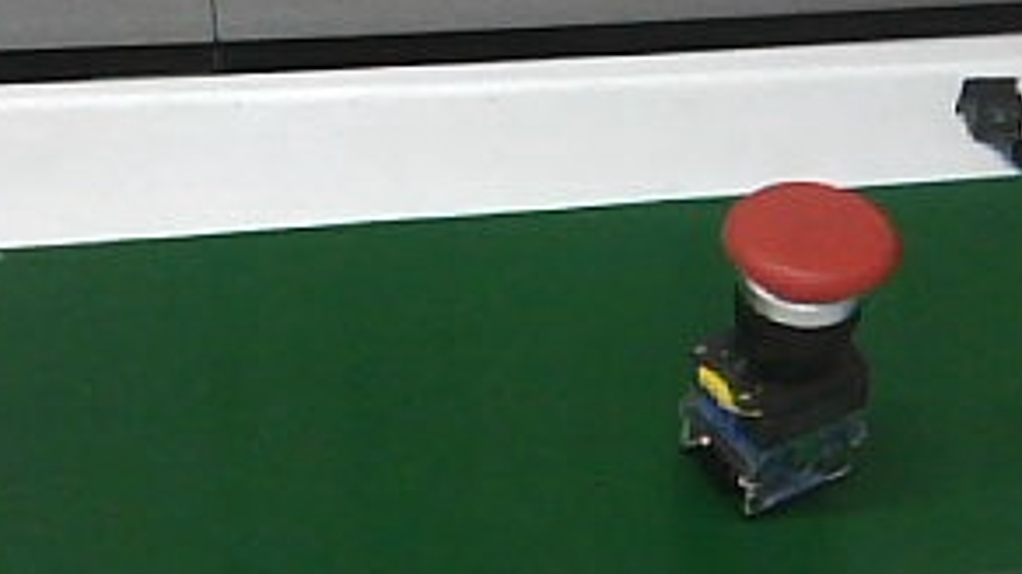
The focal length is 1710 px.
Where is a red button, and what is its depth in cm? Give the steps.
Location: (810, 239)
Edges: (726, 243), (901, 243)
Apparent size = 901 - 726 = 175 px
Physical size: about 3.8 cm
Depth = focal length * physical size / apparent size = 1710 * 3.8 / 175 = 37.1 cm
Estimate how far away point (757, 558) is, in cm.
40.7
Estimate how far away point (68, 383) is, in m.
0.440
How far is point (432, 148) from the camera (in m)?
0.626
